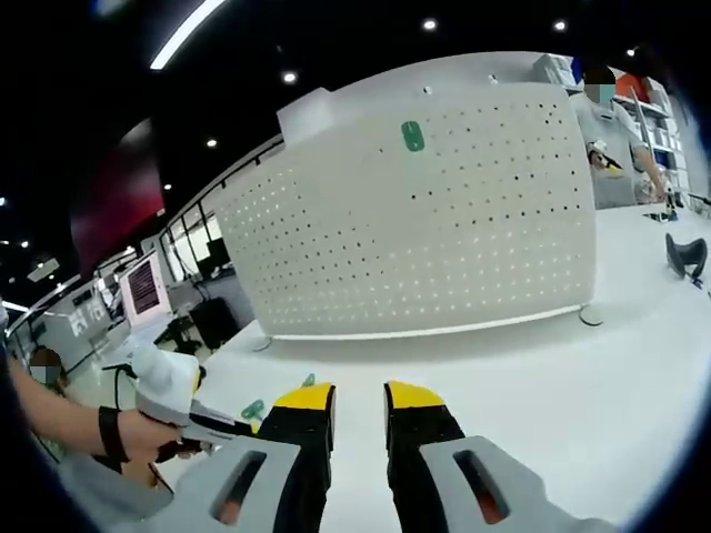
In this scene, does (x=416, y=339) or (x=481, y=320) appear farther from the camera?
(x=416, y=339)

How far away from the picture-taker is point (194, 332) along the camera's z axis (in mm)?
3138

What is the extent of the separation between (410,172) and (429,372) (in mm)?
284

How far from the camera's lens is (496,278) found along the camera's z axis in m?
0.315

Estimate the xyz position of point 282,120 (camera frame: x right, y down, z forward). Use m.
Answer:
(-0.989, -1.998, 2.441)

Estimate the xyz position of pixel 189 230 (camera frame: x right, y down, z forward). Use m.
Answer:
(-4.141, -1.085, 4.564)

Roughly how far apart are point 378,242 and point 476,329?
0.723ft

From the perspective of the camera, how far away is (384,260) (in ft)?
1.203

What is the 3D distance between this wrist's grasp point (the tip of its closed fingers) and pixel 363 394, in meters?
0.207

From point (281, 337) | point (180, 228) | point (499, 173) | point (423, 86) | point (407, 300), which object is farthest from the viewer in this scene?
point (180, 228)

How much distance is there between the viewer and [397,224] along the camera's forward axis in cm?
33.8

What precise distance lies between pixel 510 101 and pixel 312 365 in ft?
1.766

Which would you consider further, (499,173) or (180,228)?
(180,228)

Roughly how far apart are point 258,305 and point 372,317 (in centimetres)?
28.1

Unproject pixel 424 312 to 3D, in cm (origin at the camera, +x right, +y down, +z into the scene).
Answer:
(11.0, 6.3, 37.9)

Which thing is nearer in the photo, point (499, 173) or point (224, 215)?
point (499, 173)

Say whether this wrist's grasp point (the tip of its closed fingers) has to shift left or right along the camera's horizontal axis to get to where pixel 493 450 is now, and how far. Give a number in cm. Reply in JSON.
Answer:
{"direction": "right", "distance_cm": 2.9}

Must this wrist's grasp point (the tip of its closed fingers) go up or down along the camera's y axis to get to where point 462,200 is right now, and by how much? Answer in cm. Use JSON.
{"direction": "up", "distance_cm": 15.8}

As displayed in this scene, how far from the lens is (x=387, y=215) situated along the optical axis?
13.29 inches

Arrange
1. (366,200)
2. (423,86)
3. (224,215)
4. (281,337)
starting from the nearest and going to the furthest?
(366,200) < (224,215) < (281,337) < (423,86)

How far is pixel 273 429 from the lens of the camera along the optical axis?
0.059 metres

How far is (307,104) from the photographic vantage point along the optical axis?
2.289 metres

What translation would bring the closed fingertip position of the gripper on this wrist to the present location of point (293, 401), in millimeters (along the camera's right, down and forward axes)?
(-36, -7, -50)

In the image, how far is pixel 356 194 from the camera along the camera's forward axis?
0.340 metres

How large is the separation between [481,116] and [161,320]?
0.960 metres

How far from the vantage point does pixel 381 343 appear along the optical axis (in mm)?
409

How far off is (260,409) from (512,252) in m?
0.458
